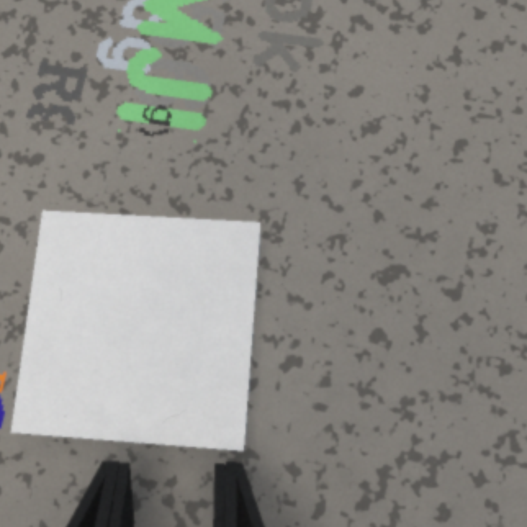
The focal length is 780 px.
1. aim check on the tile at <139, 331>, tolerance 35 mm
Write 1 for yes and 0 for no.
1
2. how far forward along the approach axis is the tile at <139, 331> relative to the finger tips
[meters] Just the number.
0.030
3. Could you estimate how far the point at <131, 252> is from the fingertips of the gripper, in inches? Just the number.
2.1
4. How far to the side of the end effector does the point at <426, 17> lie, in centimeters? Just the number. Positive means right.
+5.8
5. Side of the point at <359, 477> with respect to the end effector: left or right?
right
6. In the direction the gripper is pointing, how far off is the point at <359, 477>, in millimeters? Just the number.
9
